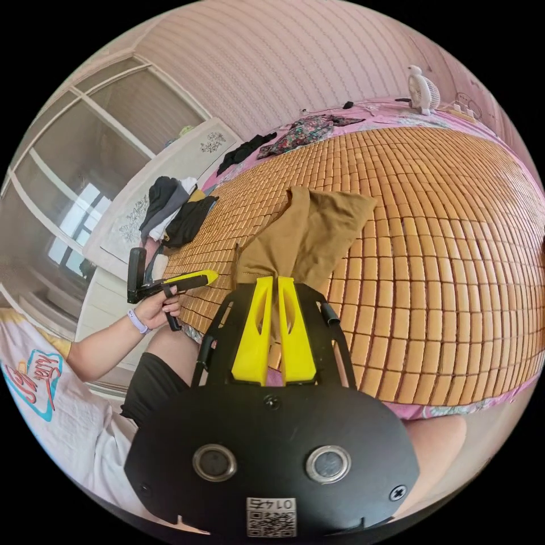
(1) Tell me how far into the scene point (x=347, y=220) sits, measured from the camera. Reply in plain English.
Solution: That's 10.3 inches.
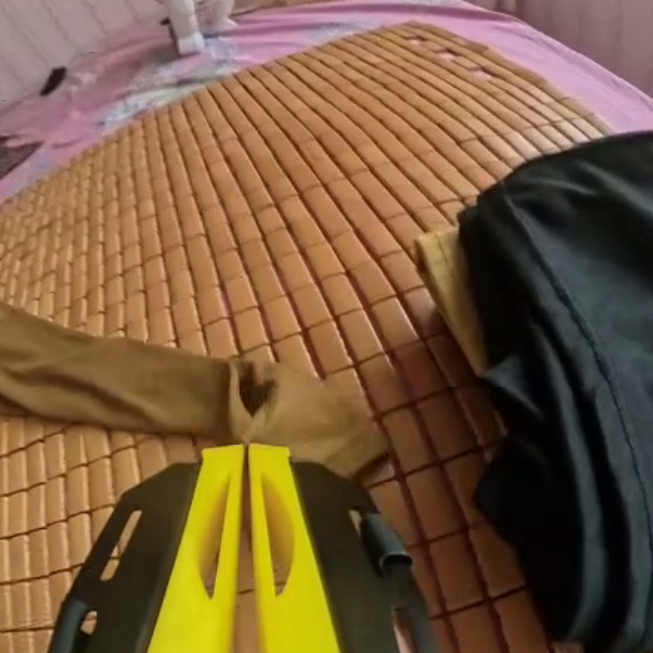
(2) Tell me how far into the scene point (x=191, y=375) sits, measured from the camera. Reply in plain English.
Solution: That's 12.2 inches.
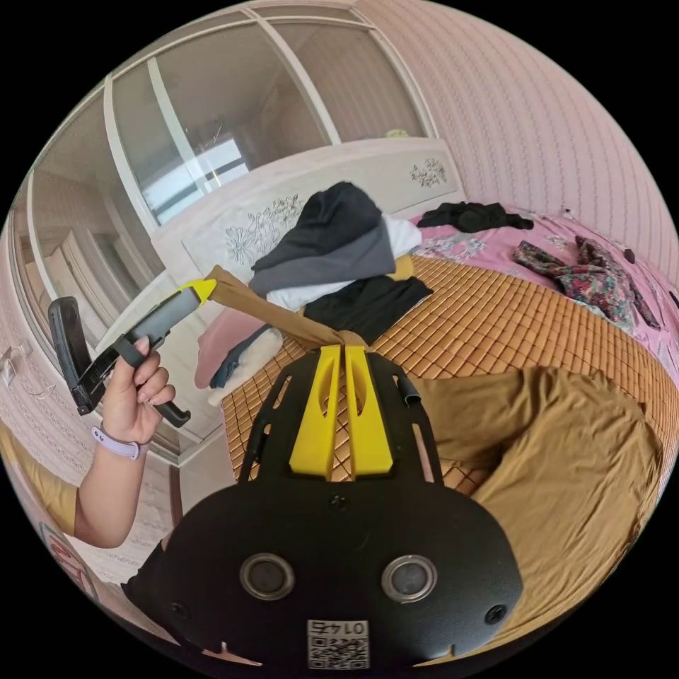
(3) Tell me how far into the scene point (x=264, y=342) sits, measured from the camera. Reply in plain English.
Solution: That's 20.4 inches.
